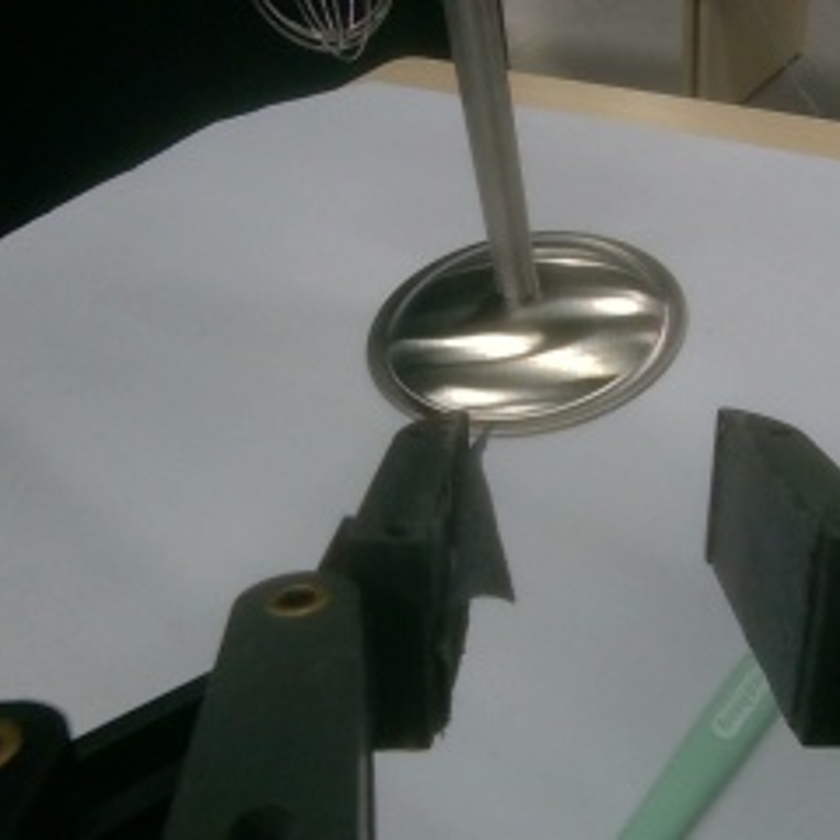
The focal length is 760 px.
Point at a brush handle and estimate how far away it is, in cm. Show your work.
Pixel: (701, 764)
Endpoints: (680, 743), (728, 777)
Size in the image = √((728 - 680)² + (777 - 743)²) = 59 px
Actual size ≈ 1.5 cm
Distance from the camera = focal length · actual size / size in the image = 760 · 1.5 / 59 = 19.3 cm
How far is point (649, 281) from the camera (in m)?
0.35
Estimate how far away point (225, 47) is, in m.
0.56
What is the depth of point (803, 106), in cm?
180.6
